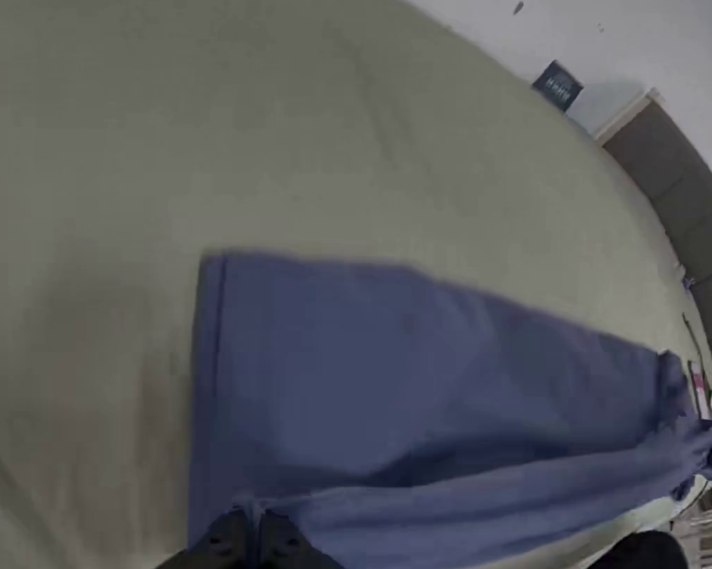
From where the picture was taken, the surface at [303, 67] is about 0.324 m away.
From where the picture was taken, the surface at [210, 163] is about 0.205 m away.
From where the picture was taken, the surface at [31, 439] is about 0.095 m away.
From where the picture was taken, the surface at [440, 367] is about 0.215 m away.
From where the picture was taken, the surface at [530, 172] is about 0.498 m away.
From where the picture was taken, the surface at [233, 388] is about 0.149 m away.
